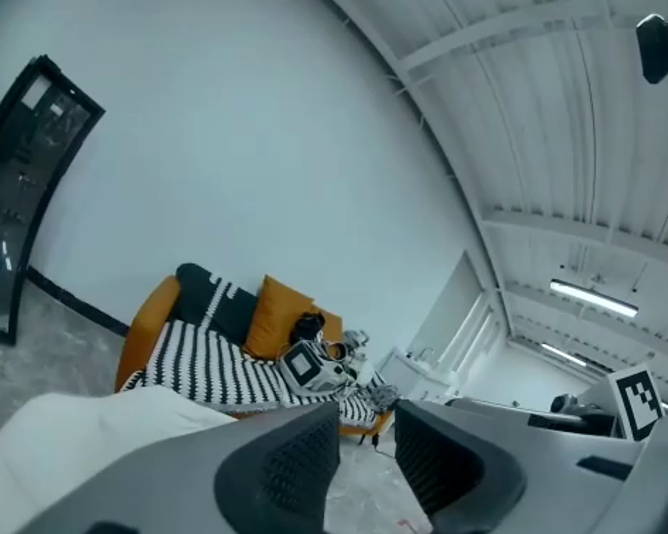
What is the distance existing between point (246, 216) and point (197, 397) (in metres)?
1.027

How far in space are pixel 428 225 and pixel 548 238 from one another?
162.0 cm

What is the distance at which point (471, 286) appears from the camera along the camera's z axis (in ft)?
10.159

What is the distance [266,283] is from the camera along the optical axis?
1.359m

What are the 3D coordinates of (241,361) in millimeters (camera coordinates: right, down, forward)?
(-499, 482, 1033)

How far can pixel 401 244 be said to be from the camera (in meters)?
1.982

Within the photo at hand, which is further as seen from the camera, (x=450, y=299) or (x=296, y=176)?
(x=450, y=299)

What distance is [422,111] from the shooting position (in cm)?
162.9

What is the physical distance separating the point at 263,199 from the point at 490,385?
21.995ft

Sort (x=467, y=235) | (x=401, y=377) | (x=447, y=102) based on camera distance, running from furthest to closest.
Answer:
(x=467, y=235) → (x=401, y=377) → (x=447, y=102)

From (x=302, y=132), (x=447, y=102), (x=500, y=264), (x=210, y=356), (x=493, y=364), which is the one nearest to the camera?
(x=210, y=356)

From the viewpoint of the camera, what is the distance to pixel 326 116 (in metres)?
1.404

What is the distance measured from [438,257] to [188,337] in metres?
2.423

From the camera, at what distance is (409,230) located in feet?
6.562

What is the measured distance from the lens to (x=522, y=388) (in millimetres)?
3737

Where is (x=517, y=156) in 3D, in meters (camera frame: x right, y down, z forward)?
(1.648, -1.104, 1.479)

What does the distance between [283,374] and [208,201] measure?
1.094 meters

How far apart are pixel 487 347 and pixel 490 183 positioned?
14.169 feet

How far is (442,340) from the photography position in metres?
2.956

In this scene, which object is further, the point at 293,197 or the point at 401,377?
the point at 401,377

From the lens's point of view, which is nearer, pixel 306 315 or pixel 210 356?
pixel 210 356

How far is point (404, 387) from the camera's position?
1.920 m

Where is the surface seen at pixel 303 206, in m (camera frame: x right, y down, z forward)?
(-0.213, -0.420, 1.481)
